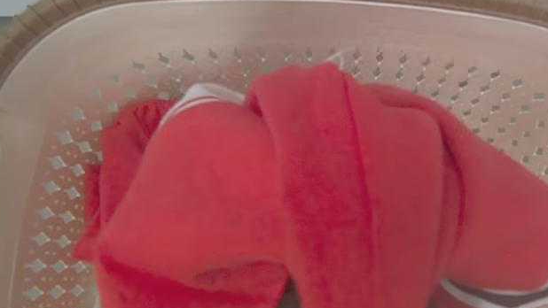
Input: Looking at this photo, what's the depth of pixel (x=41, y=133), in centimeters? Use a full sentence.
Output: Along the camera's viewing axis, pixel (x=41, y=133) is 23.5 cm out.
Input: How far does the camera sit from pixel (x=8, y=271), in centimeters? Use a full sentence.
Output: The z-distance from the camera to pixel (x=8, y=271) is 21.2 cm.
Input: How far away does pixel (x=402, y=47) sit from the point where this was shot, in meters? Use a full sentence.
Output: The camera is separated from pixel (x=402, y=47) by 0.221 m.
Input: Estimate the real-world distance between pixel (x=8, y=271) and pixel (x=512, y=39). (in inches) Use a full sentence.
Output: Pixel (x=8, y=271) and pixel (x=512, y=39) sit about 10.0 in from each other.
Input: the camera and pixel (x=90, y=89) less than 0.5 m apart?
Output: Yes.
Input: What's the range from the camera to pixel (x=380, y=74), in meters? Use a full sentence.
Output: The range from the camera to pixel (x=380, y=74) is 0.242 m.
